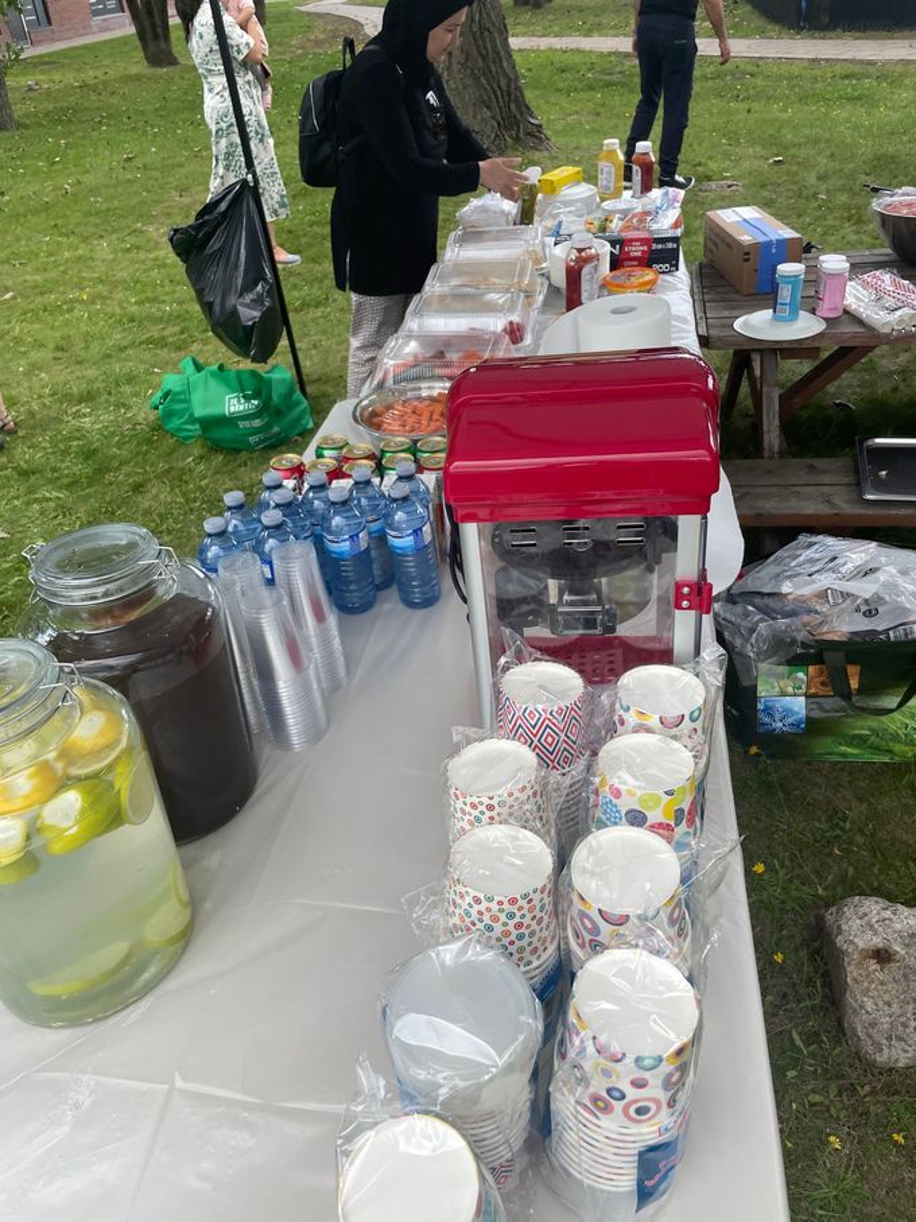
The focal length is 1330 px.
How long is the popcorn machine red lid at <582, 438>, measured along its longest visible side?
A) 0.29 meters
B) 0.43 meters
A) 0.29 meters
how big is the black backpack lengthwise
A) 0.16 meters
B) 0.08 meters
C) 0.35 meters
C) 0.35 meters
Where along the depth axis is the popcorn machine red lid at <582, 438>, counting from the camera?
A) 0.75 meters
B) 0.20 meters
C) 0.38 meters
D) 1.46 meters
D) 1.46 meters
